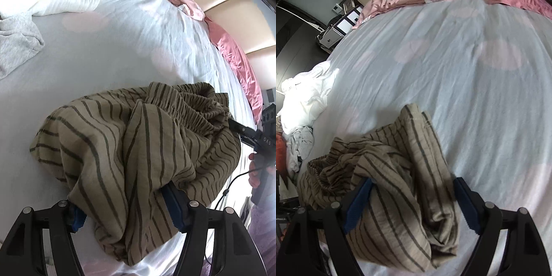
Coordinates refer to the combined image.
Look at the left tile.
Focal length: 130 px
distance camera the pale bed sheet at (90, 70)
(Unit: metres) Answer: 0.124
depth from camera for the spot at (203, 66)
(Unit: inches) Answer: 10.5
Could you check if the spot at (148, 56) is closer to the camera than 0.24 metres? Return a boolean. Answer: true
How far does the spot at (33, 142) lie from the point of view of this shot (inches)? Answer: 3.4
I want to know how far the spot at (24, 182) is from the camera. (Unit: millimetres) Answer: 79
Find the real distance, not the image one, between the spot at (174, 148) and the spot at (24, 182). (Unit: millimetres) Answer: 133
